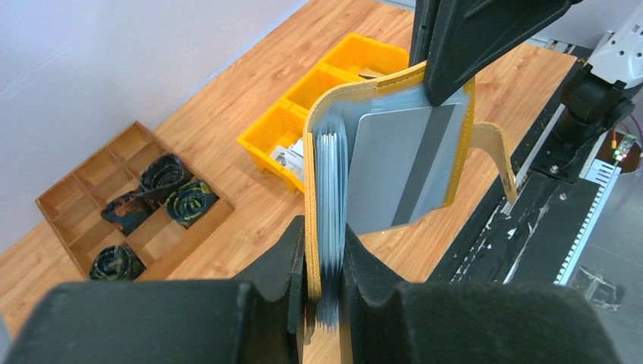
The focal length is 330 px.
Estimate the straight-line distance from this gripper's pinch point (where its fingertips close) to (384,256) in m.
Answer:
0.406

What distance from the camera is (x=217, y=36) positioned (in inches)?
32.08

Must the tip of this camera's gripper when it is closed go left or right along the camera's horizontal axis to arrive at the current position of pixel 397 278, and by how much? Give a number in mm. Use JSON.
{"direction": "right", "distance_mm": 19}

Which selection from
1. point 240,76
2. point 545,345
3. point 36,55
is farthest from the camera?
point 240,76

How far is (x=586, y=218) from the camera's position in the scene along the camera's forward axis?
0.504m

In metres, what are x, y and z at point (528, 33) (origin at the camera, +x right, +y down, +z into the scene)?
(0.091, -0.068, 0.146)

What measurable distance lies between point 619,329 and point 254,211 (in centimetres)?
57.3

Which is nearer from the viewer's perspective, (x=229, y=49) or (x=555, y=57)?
(x=555, y=57)

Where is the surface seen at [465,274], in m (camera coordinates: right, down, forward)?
(0.210, 0.135, 0.498)

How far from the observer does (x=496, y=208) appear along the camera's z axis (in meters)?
0.542

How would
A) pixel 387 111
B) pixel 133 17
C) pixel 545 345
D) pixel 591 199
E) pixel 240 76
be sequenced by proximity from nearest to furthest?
1. pixel 545 345
2. pixel 387 111
3. pixel 591 199
4. pixel 133 17
5. pixel 240 76

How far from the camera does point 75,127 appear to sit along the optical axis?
0.669m

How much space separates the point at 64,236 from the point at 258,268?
2.375 feet

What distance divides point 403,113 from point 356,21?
0.843 meters

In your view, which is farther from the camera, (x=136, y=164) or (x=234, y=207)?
(x=136, y=164)

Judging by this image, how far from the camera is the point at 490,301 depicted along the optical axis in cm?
3.4

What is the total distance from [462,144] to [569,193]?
488mm

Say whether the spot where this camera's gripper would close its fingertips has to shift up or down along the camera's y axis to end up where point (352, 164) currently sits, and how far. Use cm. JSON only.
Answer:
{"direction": "up", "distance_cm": 2.8}

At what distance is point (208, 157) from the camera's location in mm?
713

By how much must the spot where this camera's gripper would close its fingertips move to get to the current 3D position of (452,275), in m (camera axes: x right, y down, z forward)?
(0.193, 0.120, 0.352)

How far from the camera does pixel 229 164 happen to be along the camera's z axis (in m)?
0.691

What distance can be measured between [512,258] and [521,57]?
46.6cm

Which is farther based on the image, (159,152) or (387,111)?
(159,152)

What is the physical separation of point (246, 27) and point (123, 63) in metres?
0.326

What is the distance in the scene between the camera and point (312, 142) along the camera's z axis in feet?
0.379

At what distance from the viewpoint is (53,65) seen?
1.956 ft

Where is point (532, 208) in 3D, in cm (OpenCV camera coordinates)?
(33.4, 3.8, 52.8)
